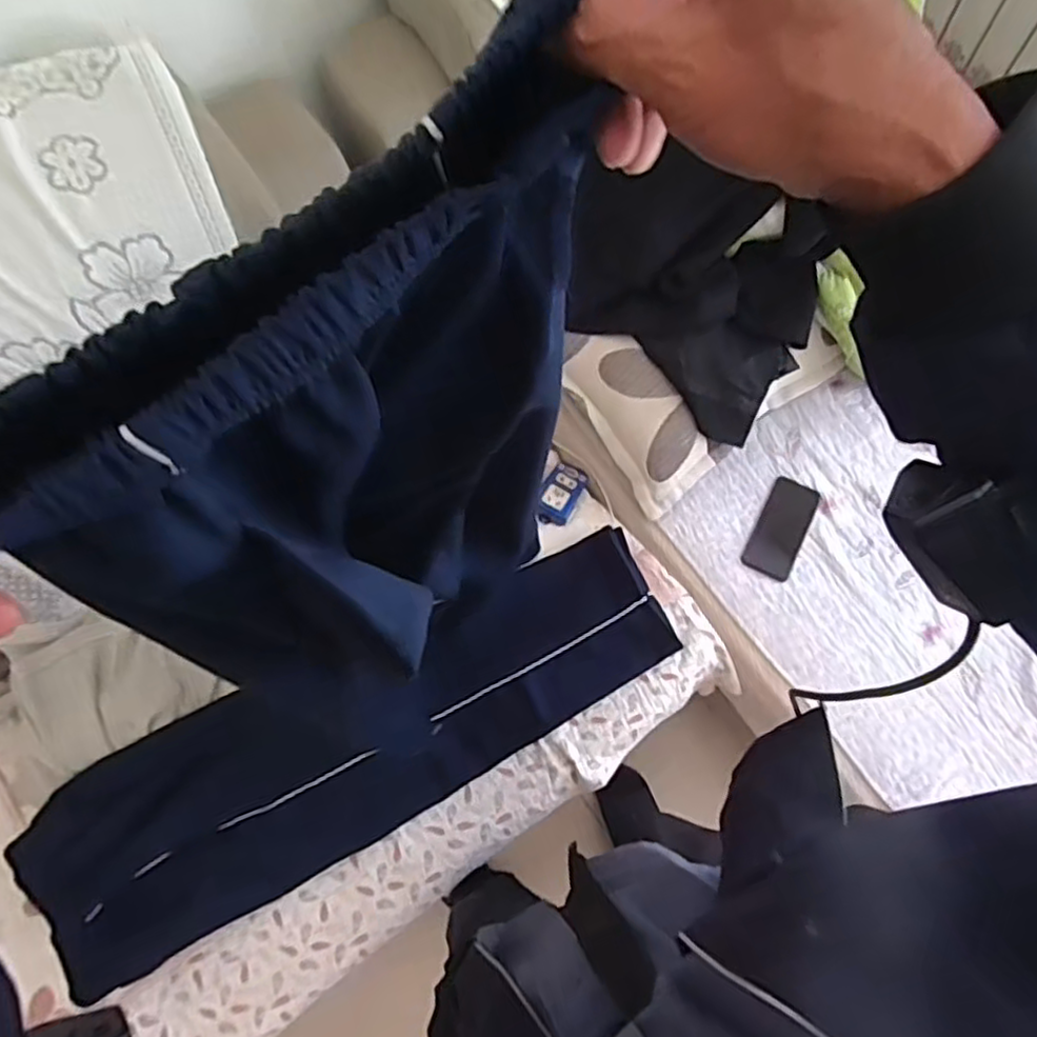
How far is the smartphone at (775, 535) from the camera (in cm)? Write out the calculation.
Edge pixels: (801, 484), (760, 574)
Physical size across the view: about 14.9 cm
Size in the image = sqrt((801 - 760)^2 + (574 - 484)^2) = 99 px
Focal length: about 720 px
Distance = focal length * physical size / size in the image = 720 * 14.9 / 99 = 108.4 cm
